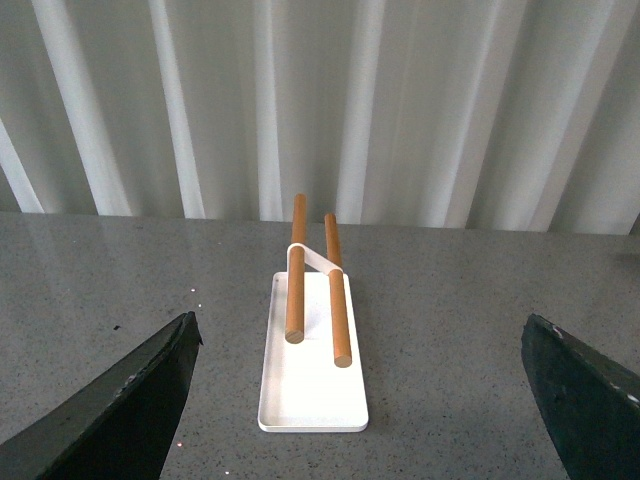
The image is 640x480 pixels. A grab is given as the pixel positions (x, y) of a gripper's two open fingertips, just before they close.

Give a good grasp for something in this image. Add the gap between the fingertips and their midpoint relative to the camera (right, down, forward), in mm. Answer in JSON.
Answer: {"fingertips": [[277, 266], [351, 251]], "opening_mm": 87, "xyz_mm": [-4, 14, 436]}

